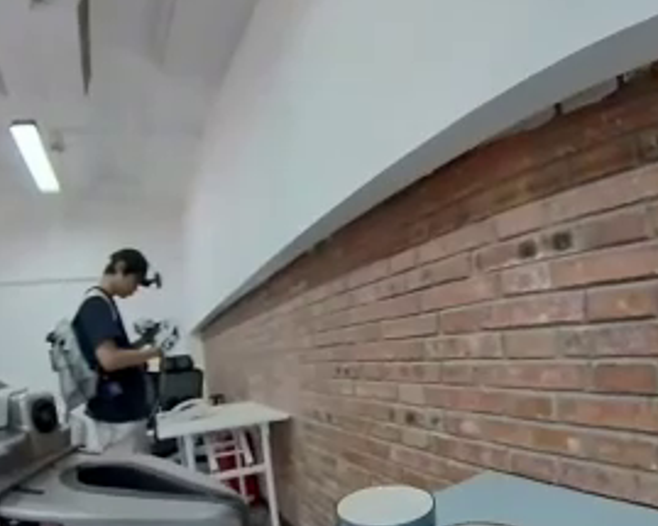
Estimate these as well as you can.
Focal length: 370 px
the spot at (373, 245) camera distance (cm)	110
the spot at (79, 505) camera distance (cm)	11
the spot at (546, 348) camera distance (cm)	56
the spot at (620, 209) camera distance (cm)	48
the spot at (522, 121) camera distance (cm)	62
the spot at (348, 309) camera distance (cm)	120
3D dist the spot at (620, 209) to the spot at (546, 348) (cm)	26
